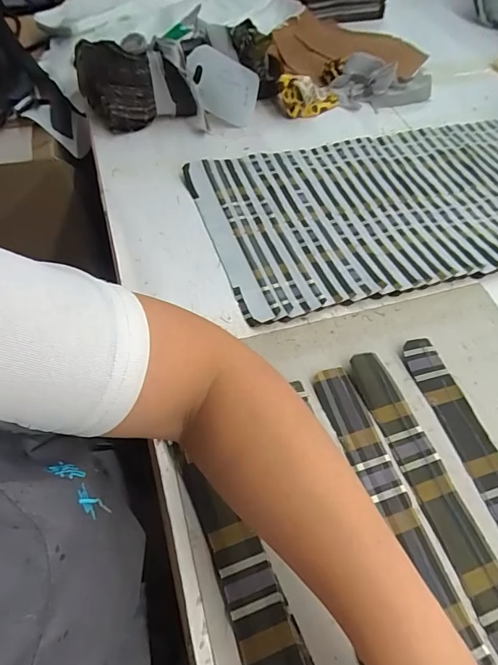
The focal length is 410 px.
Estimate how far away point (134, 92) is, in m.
0.54
